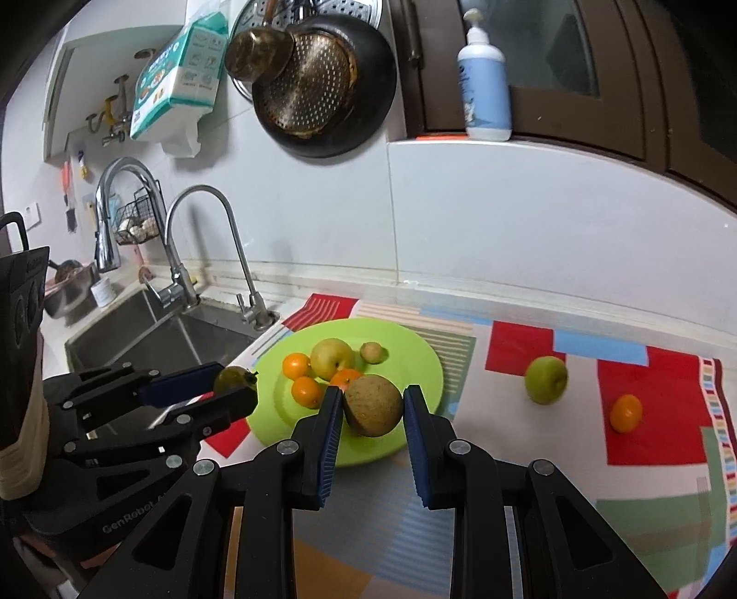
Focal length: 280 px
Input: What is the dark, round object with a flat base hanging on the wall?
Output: A frying pan.
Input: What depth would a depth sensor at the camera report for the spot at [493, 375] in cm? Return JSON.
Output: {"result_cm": 30.1}
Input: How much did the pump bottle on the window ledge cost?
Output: Can't tell from a photo.
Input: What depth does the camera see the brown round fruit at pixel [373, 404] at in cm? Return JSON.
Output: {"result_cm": 11.2}
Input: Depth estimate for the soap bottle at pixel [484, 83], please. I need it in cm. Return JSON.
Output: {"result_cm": 22.8}
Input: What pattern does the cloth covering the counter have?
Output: Multicoloured patchwork with some stripes.
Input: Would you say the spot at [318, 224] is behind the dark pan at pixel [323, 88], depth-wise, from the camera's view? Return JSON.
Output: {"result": true}
